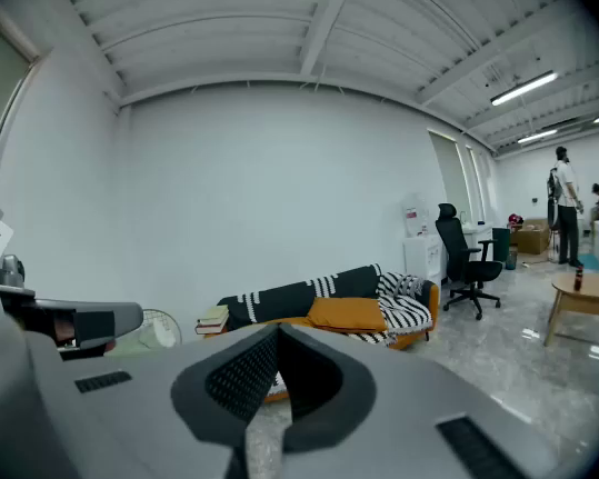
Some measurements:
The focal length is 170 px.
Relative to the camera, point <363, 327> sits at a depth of 95 centimeters.
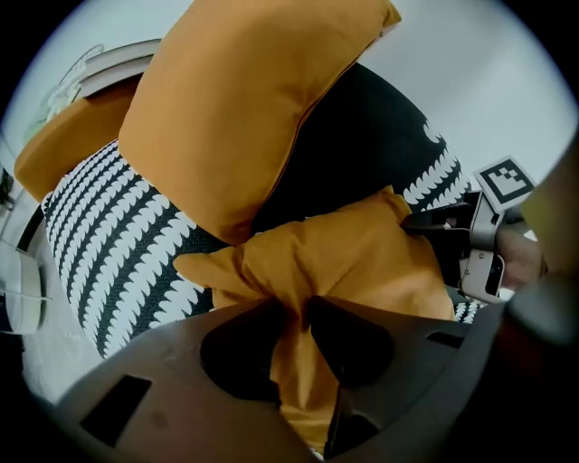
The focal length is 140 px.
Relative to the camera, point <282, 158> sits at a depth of 15 centimeters.
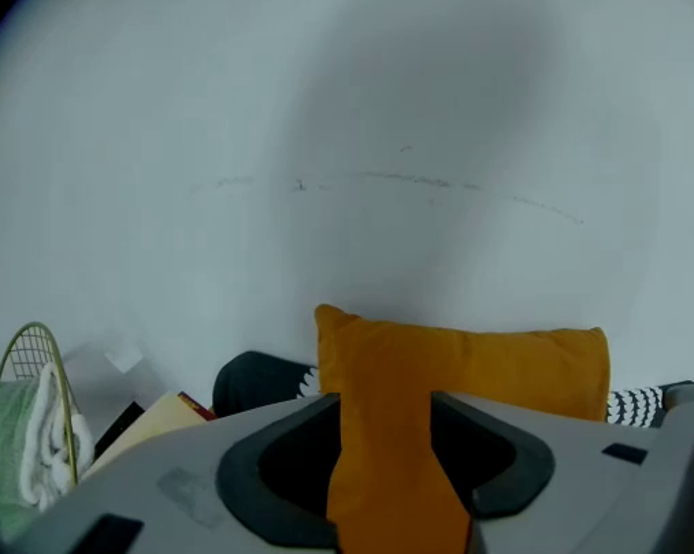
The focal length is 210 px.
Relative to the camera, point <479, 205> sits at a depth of 18 centimeters.
